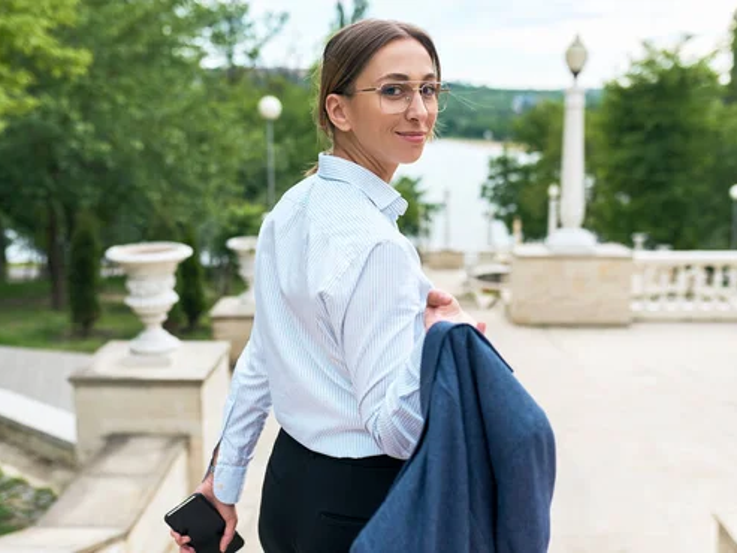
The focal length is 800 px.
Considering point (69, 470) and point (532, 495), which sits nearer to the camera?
point (532, 495)

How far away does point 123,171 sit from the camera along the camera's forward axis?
20.0 meters

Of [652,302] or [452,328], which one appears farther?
[652,302]

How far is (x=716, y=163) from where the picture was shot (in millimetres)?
32499

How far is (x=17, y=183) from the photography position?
66.6ft

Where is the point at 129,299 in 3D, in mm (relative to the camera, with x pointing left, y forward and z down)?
(1308, 4386, 127)

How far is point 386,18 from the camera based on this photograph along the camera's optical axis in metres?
1.36

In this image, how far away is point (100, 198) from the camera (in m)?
21.0

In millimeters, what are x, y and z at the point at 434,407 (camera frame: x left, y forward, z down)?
(-90, 1103, 179)

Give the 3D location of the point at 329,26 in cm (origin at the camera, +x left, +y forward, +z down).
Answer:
(141, 2905, -905)

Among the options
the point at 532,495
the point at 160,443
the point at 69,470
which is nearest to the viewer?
the point at 532,495

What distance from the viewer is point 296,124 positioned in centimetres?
3404

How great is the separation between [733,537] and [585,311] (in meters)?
6.63

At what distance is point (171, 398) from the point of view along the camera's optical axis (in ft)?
13.0

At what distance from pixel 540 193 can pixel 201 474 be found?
43.7m

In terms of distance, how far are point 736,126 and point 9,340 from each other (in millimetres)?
28811

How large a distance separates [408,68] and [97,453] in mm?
3112

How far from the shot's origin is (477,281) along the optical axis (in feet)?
60.0

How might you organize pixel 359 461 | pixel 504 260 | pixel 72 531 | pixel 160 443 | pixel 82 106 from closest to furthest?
pixel 359 461, pixel 72 531, pixel 160 443, pixel 82 106, pixel 504 260

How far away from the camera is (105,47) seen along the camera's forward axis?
18991 millimetres

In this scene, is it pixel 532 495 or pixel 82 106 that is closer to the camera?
pixel 532 495

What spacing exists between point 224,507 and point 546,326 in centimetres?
792

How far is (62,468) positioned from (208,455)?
1794 millimetres
